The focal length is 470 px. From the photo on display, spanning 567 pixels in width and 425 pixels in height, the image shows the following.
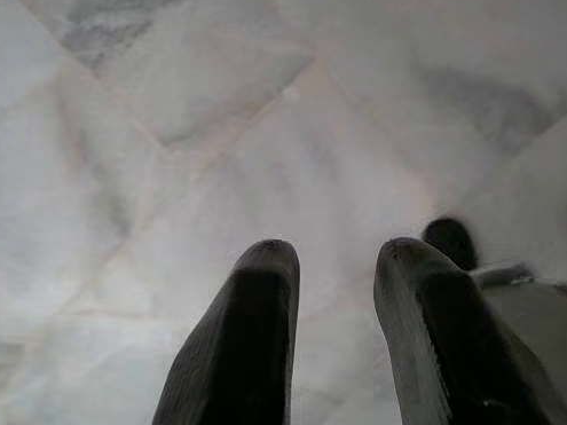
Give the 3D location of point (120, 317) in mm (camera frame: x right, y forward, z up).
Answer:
(-231, 670, -150)

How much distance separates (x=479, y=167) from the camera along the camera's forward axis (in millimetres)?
598

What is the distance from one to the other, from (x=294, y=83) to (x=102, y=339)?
453 millimetres

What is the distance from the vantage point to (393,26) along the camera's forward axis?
0.61 m

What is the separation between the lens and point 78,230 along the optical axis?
0.68m

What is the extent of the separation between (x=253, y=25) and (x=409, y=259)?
2.036 ft

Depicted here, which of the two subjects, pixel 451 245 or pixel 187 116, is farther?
pixel 187 116

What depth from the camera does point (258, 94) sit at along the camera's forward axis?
0.64 meters

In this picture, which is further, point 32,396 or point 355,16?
point 32,396

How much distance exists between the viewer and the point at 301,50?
630 millimetres

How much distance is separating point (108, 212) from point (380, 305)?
63.2 centimetres

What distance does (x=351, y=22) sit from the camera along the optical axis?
2.030 ft

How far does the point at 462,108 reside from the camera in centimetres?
60.0

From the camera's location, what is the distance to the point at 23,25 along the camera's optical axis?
690 millimetres

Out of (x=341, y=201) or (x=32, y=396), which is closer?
(x=341, y=201)

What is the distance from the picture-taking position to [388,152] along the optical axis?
2.016 ft

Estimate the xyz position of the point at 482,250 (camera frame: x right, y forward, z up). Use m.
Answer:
(0.262, 0.599, -0.050)

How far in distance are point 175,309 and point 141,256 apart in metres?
0.09

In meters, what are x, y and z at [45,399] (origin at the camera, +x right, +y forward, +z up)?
(-0.349, 0.689, -0.274)

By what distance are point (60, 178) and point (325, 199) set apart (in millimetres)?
383

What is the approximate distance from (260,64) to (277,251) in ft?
1.95
